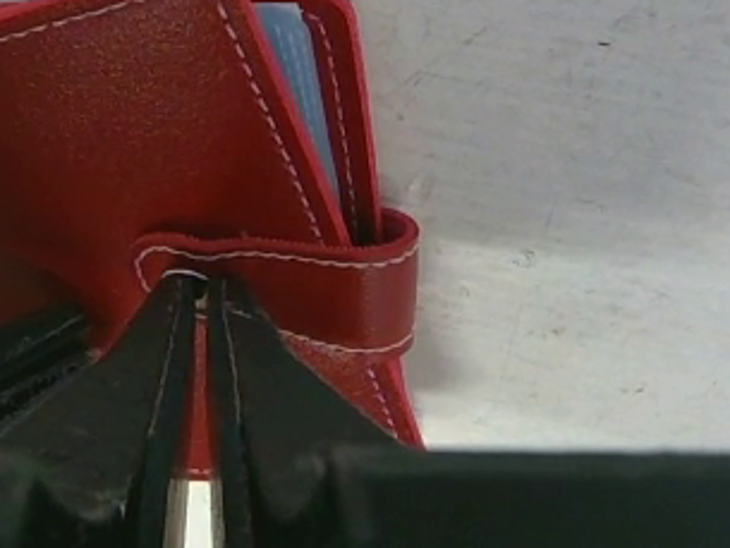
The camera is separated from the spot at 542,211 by 15.0 cm.
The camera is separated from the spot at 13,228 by 14.7 cm.
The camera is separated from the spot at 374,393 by 16.2 cm.
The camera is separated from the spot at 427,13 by 12.7 cm.
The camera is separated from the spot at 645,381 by 17.4 cm.
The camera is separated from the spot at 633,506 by 3.5 cm.
